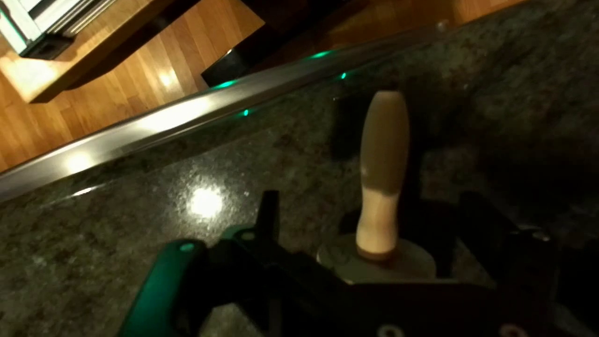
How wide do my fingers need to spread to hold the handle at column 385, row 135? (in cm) 2 centimeters
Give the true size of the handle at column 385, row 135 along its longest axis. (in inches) 3 inches
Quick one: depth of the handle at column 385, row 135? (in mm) 170 millimeters
